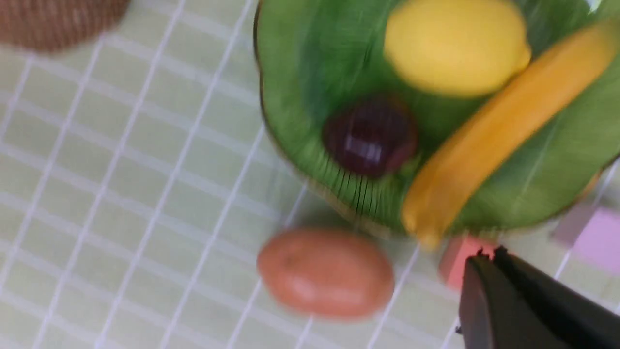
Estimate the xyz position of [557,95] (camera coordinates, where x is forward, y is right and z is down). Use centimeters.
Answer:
(27.4, 14.8, -5.4)

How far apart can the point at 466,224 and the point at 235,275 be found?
0.174 meters

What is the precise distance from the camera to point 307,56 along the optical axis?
0.320 m

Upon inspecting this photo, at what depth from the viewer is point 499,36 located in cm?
27.3

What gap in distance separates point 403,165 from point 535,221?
0.297 ft

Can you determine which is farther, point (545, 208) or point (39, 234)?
point (39, 234)

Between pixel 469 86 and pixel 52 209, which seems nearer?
pixel 469 86

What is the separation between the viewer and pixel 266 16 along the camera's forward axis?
11.87 inches

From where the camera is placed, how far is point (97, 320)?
1.158 ft

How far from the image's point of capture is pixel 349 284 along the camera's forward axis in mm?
271

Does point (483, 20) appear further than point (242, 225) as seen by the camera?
No

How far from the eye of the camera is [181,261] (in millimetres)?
345

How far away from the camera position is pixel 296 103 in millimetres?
316

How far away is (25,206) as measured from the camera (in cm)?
36.5

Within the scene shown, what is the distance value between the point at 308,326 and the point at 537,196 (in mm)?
187

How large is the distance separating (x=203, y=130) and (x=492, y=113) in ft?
0.693

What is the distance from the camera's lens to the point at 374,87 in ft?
1.054

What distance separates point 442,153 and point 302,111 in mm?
103

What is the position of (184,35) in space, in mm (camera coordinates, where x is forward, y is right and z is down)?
(348, -106, -116)

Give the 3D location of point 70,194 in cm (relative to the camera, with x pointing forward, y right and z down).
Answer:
(36.0, -20.2, 1.0)

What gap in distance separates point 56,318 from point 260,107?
0.782 feet
